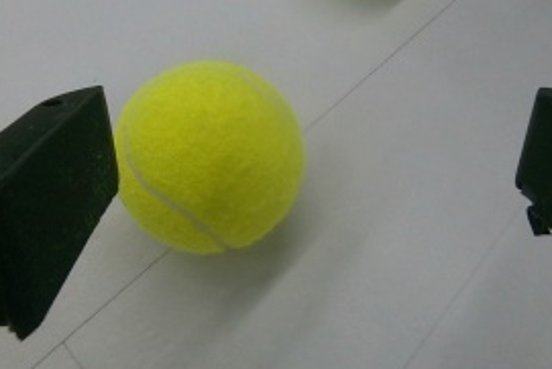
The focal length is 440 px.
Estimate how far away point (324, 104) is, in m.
0.209
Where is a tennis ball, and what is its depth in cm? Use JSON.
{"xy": [208, 145], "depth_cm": 12.7}
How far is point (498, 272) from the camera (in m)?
0.172
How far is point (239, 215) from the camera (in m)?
0.133
